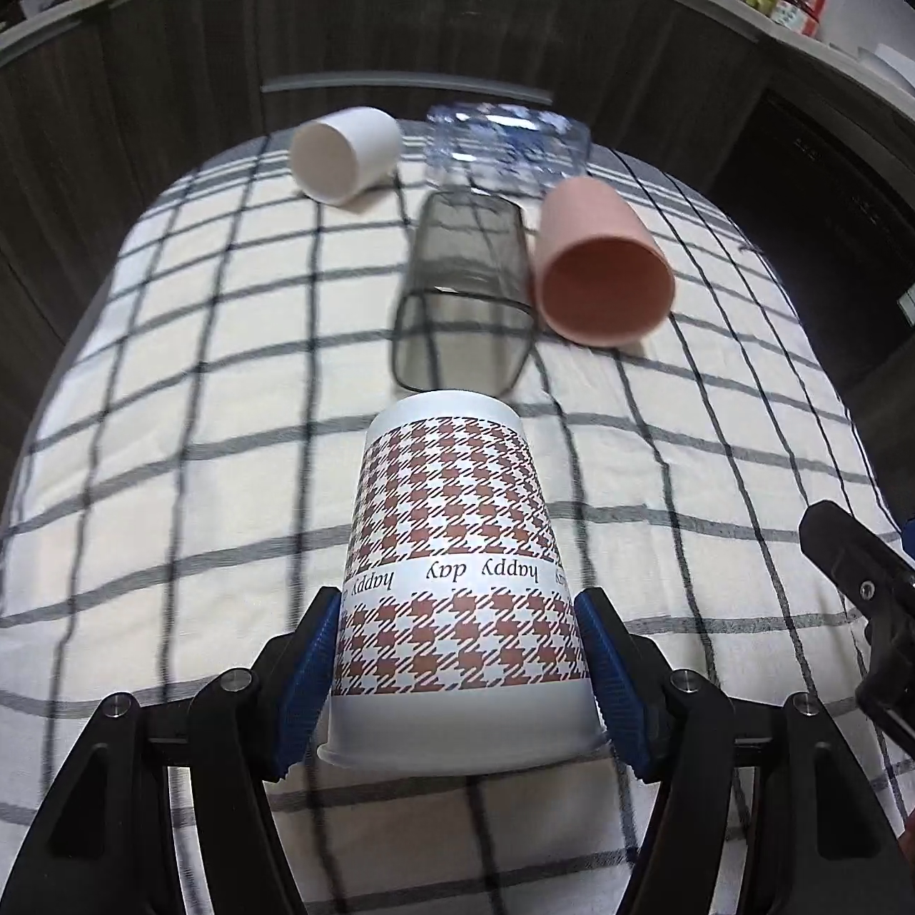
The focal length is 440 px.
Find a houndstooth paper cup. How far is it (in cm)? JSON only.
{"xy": [459, 661], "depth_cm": 7.8}
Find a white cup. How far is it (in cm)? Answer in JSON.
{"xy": [348, 149], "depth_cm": 21.4}
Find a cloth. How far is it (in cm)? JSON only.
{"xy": [181, 504], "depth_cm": 16.6}
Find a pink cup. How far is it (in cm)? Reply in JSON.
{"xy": [606, 285], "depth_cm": 21.9}
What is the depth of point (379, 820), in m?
0.128
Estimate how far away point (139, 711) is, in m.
0.061
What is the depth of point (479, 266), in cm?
15.8
